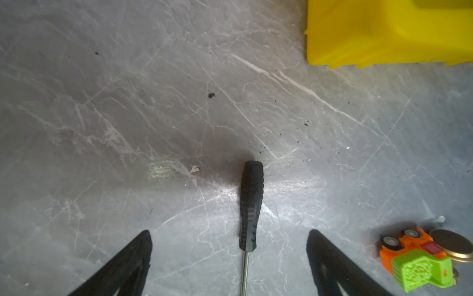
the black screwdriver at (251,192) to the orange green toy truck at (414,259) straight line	151 millimetres.
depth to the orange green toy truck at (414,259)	140 millimetres.
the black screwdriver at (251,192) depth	128 millimetres.
